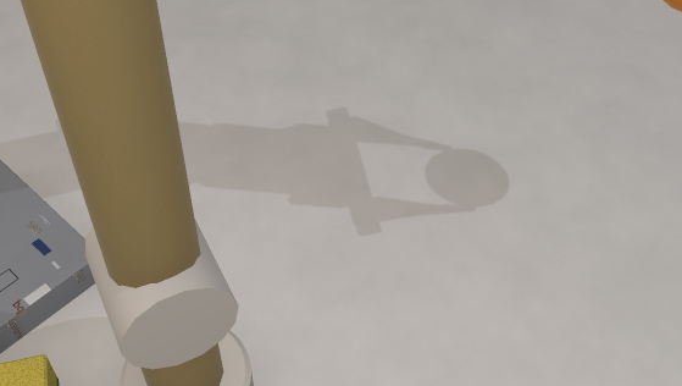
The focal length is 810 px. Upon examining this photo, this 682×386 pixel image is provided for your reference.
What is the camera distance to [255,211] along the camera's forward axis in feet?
2.415

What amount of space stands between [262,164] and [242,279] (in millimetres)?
133

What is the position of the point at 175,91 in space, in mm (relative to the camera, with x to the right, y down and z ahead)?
(-174, -107, 842)

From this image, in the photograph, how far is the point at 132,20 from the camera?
1.088 ft

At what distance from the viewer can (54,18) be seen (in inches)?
12.57

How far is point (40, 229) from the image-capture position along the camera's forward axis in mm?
682

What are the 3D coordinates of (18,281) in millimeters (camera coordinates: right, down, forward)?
(-261, 72, 647)

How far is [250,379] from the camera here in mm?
593

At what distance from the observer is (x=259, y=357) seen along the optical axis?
2.099ft

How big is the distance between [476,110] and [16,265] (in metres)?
0.460

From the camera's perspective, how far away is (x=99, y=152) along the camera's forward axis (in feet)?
1.233

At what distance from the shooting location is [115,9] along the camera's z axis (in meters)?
0.322

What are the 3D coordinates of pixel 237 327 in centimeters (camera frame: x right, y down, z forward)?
(-8.4, 10.9, 65.7)

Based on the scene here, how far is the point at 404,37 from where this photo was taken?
90.2cm
